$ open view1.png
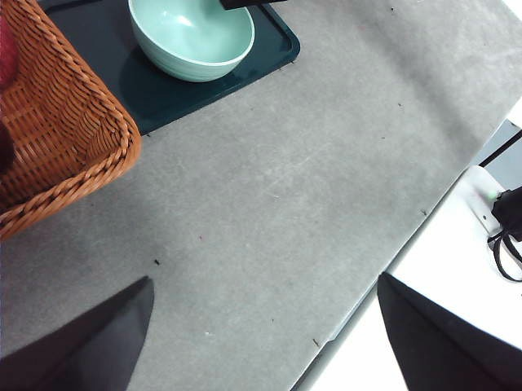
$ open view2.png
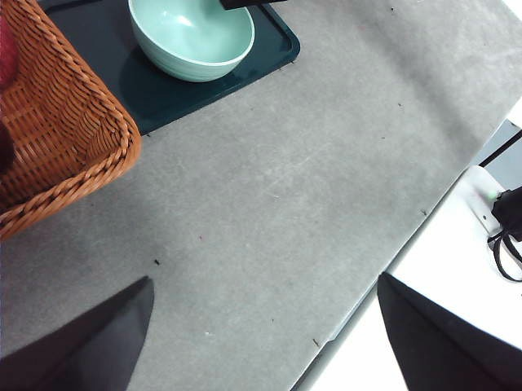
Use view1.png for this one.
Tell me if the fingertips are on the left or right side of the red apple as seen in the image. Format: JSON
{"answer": "right"}
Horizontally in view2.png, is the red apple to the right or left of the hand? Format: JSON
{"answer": "left"}
